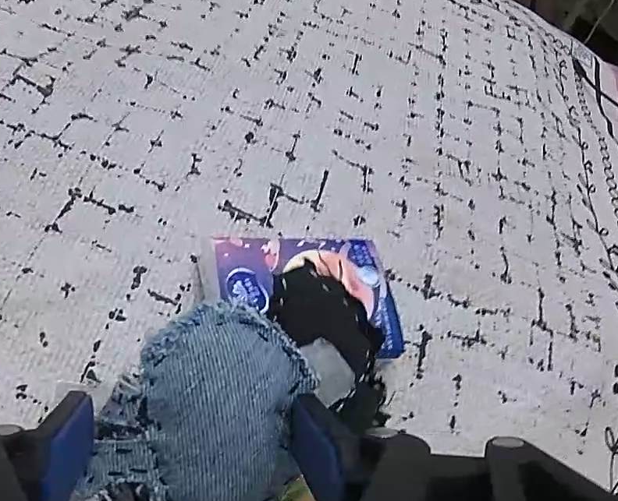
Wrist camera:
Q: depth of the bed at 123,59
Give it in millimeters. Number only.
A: 277
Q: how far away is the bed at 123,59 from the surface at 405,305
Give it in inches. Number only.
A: 7.2
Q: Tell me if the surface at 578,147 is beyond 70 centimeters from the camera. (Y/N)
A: N
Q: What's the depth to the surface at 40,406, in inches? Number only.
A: 6.8
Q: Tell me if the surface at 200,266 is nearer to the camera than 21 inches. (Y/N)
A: Y
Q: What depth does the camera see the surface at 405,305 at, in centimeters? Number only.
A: 24.3
